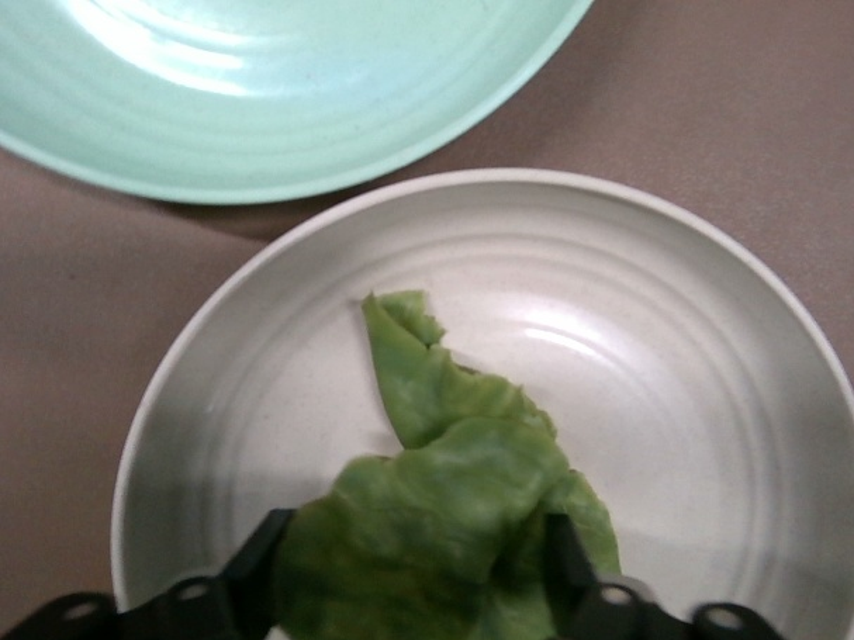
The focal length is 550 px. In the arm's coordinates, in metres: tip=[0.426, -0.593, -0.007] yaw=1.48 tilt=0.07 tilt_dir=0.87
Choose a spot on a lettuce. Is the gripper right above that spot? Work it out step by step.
Lettuce: pixel (450, 550)
Where the gripper would land: (420, 549)
Offset right in the picture ≈ 0.008 m
Offset up in the picture ≈ 0.015 m
Picture right, in the arm's axes = (cos(yaw), sin(yaw)) = (cos(1.48), sin(1.48)) = (0.091, 0.996)
Picture up, in the arm's axes = (-sin(yaw), cos(yaw)) = (-0.996, 0.091)
Move = offset right × picture right + offset up × picture up = 0.008 × (0.091, 0.996) + 0.015 × (-0.996, 0.091) = (-0.014, 0.009) m
Target = tip + move = (0.426, -0.593) + (-0.014, 0.009) = (0.412, -0.584) m
Distance to move = √((-0.014)² + 0.009²) = 0.017 m
Lined up (within 0.02 m)? 0.017 < 0.02, so yes
